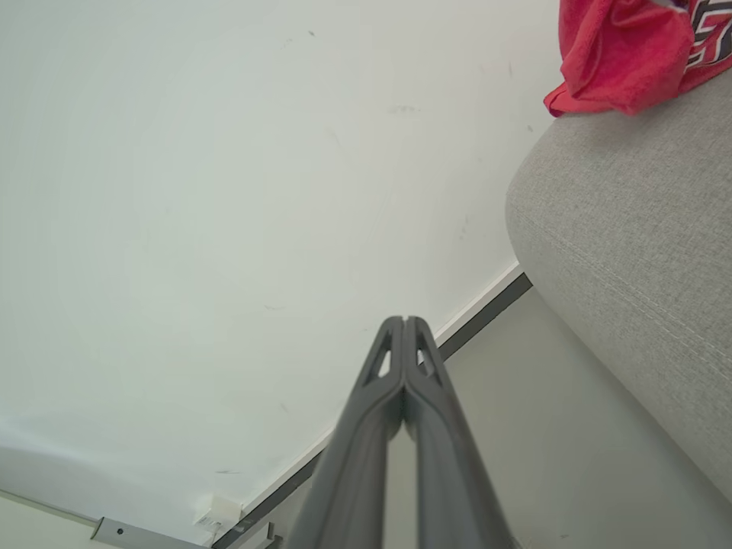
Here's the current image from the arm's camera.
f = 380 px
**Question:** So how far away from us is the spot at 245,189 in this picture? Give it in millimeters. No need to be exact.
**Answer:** 649 millimetres.

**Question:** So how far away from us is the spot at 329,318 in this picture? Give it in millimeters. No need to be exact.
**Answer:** 767 millimetres.

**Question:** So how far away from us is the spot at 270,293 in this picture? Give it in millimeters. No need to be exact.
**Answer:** 736 millimetres.

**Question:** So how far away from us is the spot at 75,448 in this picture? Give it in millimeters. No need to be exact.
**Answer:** 886 millimetres.

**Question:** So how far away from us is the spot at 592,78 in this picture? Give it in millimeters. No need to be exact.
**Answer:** 238 millimetres.

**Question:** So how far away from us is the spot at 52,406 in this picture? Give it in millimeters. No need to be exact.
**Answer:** 825 millimetres.

